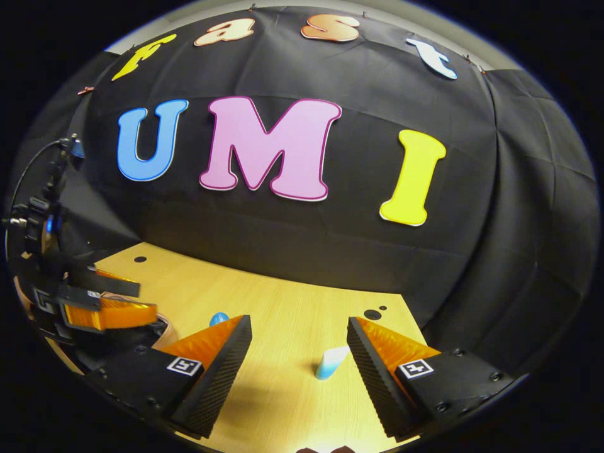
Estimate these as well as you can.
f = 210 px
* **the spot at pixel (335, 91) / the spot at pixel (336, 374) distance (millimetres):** 785
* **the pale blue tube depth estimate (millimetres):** 265
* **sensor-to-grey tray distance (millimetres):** not in frame
